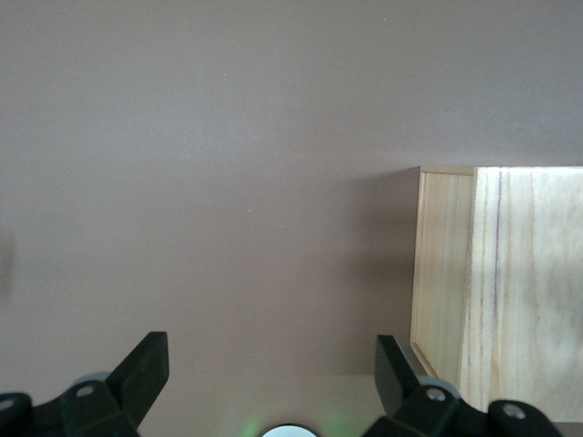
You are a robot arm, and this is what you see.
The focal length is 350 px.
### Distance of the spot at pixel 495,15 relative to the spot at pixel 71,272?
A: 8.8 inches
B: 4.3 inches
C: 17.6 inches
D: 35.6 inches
D

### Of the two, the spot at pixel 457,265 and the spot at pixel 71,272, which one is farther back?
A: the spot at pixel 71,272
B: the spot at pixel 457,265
A

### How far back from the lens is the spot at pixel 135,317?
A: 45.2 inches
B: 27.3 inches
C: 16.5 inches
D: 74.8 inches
B

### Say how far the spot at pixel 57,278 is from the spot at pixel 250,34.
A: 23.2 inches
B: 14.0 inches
A

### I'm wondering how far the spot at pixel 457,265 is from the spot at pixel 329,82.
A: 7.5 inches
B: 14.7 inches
B

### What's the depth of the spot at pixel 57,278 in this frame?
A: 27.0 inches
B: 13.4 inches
A

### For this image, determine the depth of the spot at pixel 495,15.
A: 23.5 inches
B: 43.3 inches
A

